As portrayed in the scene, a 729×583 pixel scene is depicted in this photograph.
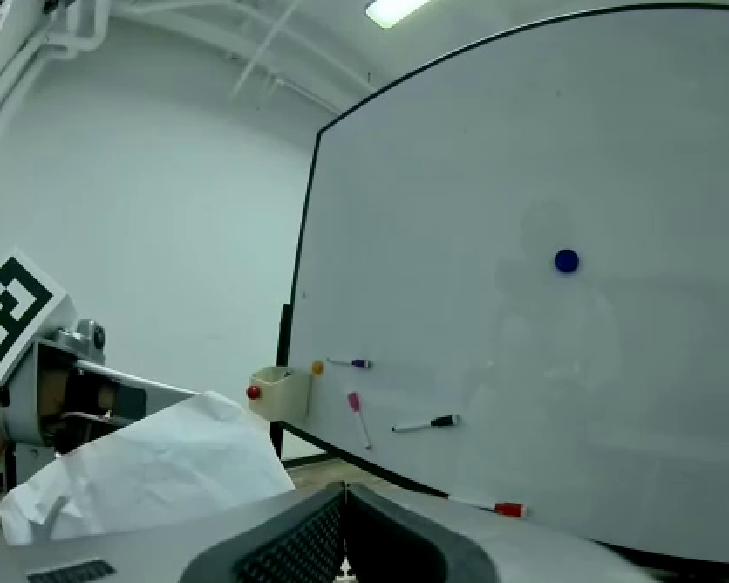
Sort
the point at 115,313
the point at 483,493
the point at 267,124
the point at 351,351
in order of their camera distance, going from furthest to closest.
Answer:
the point at 267,124 → the point at 115,313 → the point at 351,351 → the point at 483,493

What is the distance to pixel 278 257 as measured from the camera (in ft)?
7.139

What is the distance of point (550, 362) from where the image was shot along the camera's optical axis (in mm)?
288

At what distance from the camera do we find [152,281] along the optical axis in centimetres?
153.2

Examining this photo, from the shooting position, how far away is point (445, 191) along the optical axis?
0.457 metres

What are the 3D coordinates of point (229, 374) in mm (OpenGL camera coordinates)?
(-1048, -612, -1804)

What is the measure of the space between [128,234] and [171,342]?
83.0 centimetres

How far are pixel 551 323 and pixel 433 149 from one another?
0.383m

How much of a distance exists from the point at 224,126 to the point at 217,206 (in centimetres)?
75.0

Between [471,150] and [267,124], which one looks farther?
[267,124]

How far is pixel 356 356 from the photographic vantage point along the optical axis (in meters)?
0.499

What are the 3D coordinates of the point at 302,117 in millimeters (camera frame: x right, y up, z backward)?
(-581, 1763, -2470)

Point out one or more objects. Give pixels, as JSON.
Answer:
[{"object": "crumpled sheet", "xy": [152, 463]}]

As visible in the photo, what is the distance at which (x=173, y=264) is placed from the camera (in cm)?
163.8

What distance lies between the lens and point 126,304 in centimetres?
139.9

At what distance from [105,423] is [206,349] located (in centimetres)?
195.0

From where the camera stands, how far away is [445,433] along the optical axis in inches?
13.75

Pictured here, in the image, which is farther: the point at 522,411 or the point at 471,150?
the point at 471,150
